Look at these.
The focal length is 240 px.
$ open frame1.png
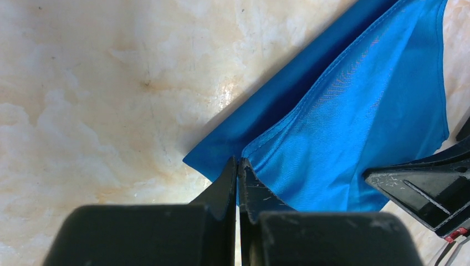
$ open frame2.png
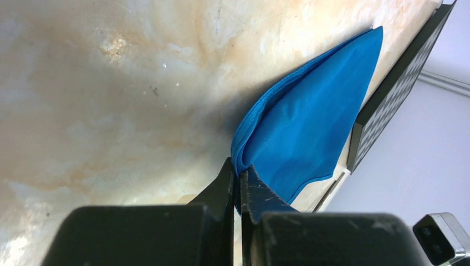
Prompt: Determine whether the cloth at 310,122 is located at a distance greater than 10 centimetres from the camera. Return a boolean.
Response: True

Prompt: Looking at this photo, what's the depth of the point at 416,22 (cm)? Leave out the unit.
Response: 40.4

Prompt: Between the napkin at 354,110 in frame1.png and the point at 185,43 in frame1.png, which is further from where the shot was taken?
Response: napkin at 354,110 in frame1.png

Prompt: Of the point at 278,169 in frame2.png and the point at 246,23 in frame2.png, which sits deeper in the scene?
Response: point at 278,169 in frame2.png

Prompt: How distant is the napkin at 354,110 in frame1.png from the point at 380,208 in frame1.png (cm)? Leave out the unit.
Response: 15.4

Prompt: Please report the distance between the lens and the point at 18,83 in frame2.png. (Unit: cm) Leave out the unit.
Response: 6.8

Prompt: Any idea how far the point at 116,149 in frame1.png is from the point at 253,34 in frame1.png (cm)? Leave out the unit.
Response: 10.9

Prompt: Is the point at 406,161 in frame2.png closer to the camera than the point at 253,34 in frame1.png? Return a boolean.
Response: False

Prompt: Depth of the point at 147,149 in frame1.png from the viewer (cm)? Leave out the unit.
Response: 14.7

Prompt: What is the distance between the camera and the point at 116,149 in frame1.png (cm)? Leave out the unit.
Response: 13.9

